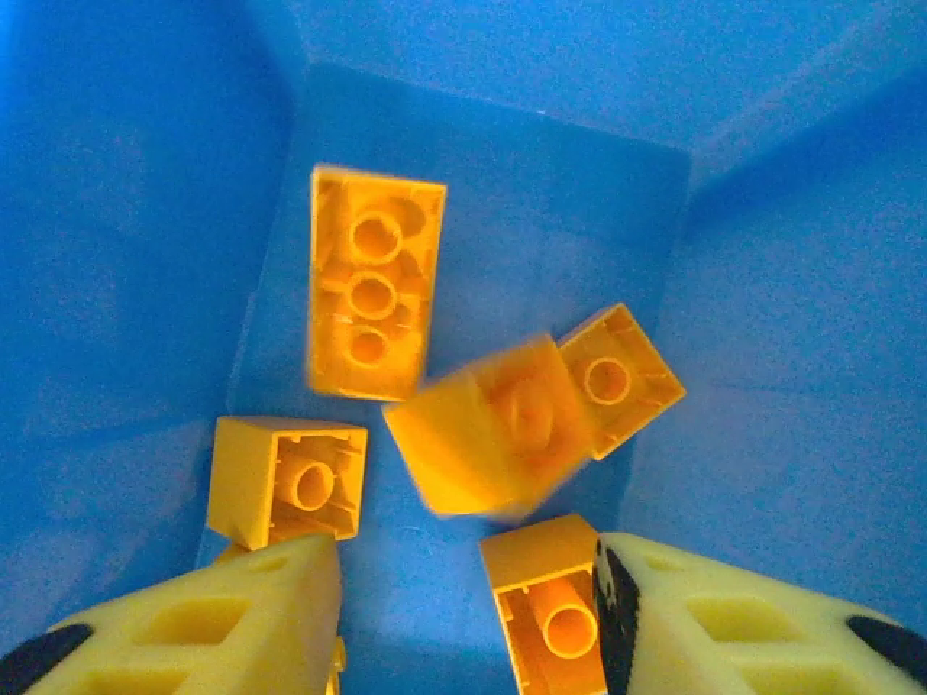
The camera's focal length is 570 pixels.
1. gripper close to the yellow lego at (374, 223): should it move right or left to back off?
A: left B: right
B
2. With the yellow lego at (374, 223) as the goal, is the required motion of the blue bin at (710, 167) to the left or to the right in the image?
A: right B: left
B
